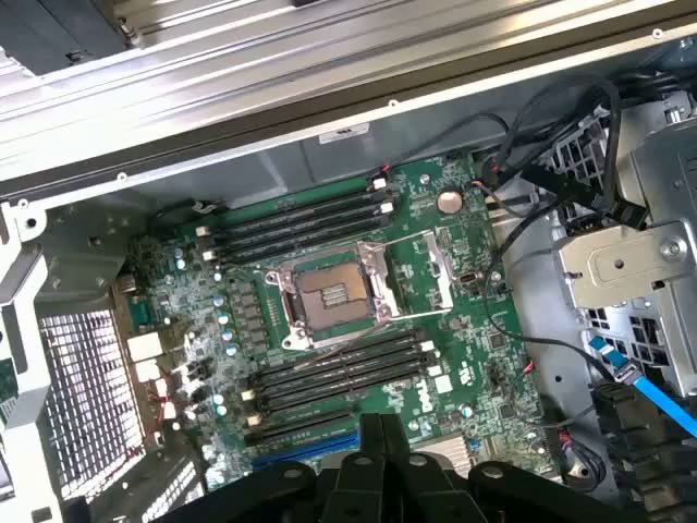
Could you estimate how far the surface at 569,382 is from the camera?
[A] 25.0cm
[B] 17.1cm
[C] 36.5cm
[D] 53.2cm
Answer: C
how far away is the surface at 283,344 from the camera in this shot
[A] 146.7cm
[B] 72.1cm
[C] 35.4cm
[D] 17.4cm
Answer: C
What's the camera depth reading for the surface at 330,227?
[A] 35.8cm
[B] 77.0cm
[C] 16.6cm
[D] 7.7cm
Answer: A
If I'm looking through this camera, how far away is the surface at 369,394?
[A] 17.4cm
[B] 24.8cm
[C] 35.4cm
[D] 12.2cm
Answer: C
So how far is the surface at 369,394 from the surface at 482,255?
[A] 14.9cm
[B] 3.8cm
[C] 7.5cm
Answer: A
